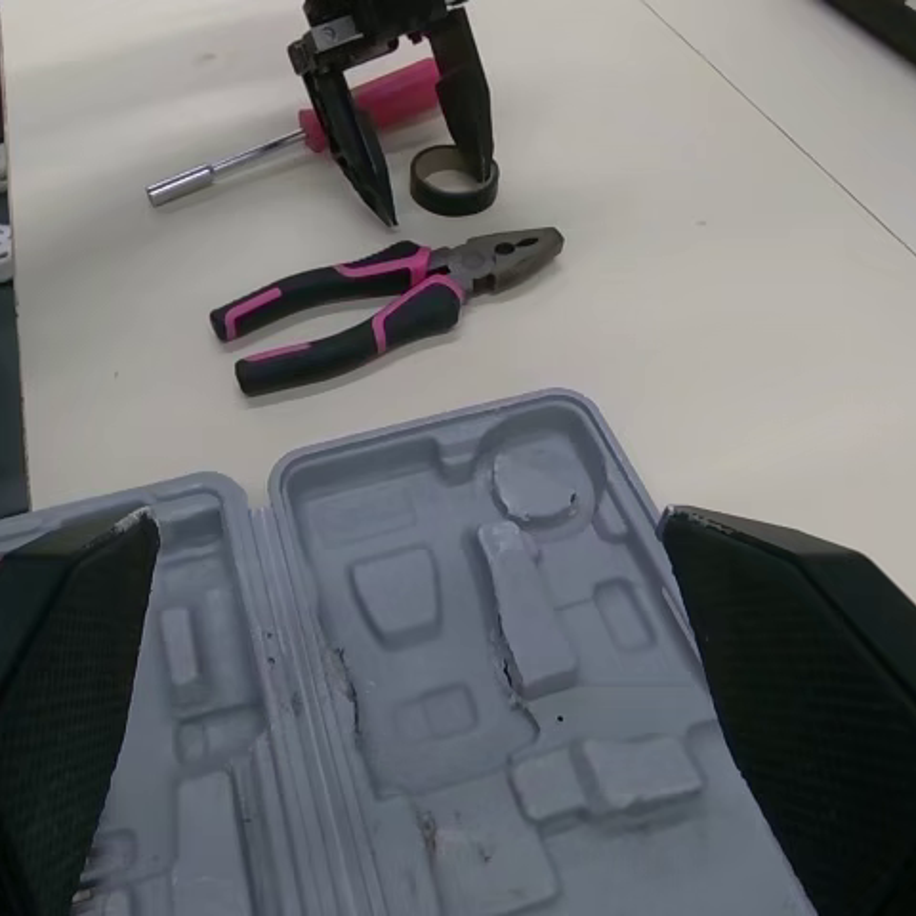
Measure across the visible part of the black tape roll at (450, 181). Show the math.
Actual span ~ 4.2 cm
Opposite edges: (411, 181), (499, 181)
Apparent span = 499 - 411 = 88 px
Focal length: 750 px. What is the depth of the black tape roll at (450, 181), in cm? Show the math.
Distance = focal length * actual span / apparent span = 750 * 4.2 / 88 = 35.8 cm
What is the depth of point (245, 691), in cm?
22.4
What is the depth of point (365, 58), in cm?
32.9
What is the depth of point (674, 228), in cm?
35.5
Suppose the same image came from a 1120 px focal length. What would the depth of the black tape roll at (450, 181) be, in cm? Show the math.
Distance = focal length * actual span / apparent span = 1120 * 4.2 / 88 = 53.5 cm
